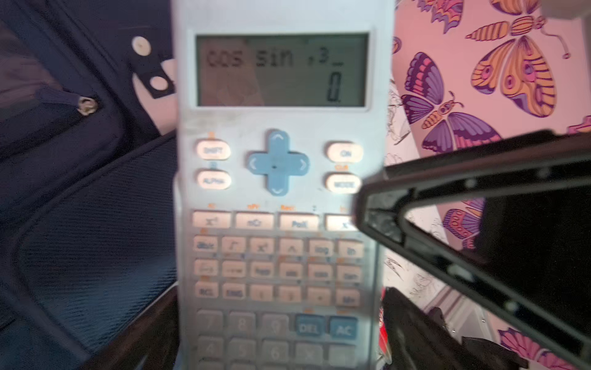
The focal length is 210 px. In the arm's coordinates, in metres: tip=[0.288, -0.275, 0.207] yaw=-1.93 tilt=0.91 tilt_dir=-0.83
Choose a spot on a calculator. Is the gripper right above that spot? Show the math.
Calculator: pixel (278, 191)
Where the gripper would land: (286, 298)
Offset right in the image ≈ -0.022 m
Offset up in the image ≈ 0.037 m
Image right, in the arm's axes = (cos(yaw), sin(yaw)) = (cos(-1.93), sin(-1.93)) = (-0.352, -0.936)
Image up, in the arm's axes = (-sin(yaw), cos(yaw)) = (0.936, -0.352)
Move = offset right × image right + offset up × image up = -0.022 × (-0.352, -0.936) + 0.037 × (0.936, -0.352) = (0.042, 0.008) m
New position = tip + move = (0.288, -0.275) + (0.042, 0.008) = (0.330, -0.267) m
Length of the move = √(0.042² + 0.008²) = 0.043 m
Lined up (within 0.02 m)? 0.043 ≥ 0.02, so no
